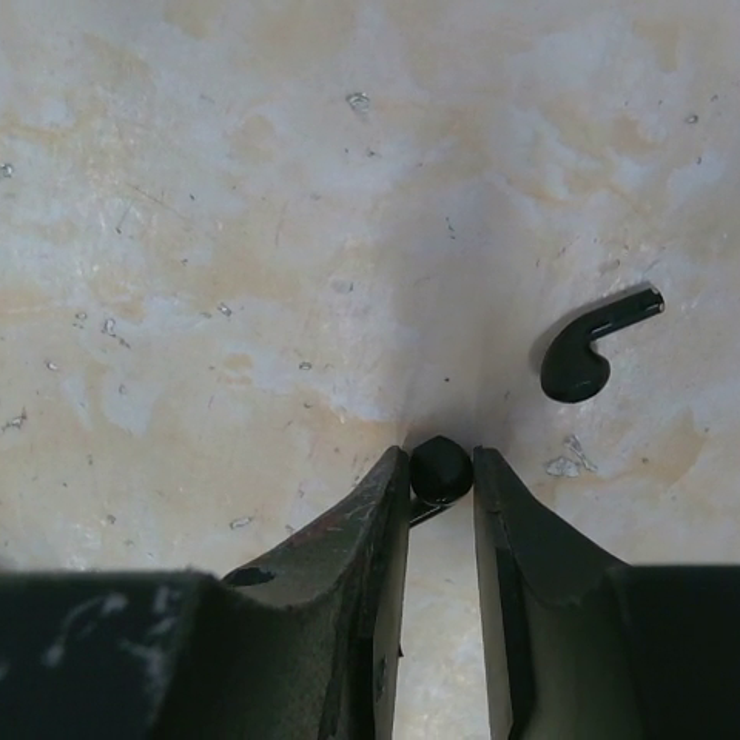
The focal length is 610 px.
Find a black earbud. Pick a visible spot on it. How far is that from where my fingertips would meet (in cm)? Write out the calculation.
Where the fingertips would meet: pixel (445, 457), depth ≈ 14.9 cm
Black earbud: pixel (575, 373), depth ≈ 13.1 cm
Forward = object depth - fingertip depth = 13.1 - 14.9 = -1.8 cm
Right of the fingertips ≈ 2.9 cm
Down from the fingertips ≈ -2.0 cm
Distance = sqrt(forward^2 + right^2 + down^2) = sqrt((-1.8)^2 + 2.9^2 + (-2.0)^2) = 4.0 cm
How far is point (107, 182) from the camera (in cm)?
12.9
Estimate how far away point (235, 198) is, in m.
0.13
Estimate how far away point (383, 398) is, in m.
0.15
